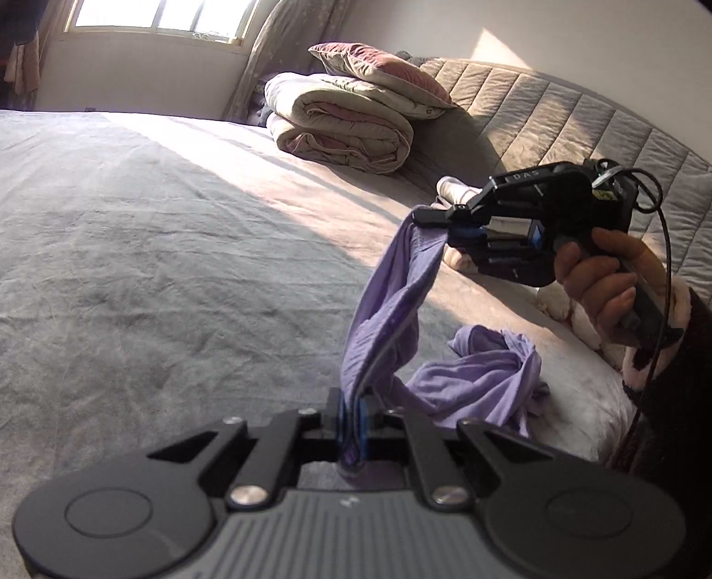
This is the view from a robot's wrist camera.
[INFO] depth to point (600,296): 203 mm
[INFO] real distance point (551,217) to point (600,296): 71 mm
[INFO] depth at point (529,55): 1030 mm
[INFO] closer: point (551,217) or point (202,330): point (551,217)
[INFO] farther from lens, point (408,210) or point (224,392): point (408,210)
